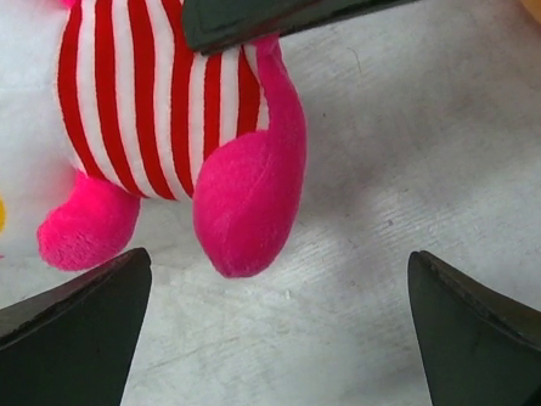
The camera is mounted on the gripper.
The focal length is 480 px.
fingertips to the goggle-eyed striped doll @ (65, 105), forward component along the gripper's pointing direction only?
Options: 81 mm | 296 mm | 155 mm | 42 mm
42 mm

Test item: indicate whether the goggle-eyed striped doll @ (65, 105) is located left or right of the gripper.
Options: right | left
left

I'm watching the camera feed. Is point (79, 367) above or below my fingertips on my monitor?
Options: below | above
below

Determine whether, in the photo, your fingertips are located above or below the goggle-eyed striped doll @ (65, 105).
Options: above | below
below

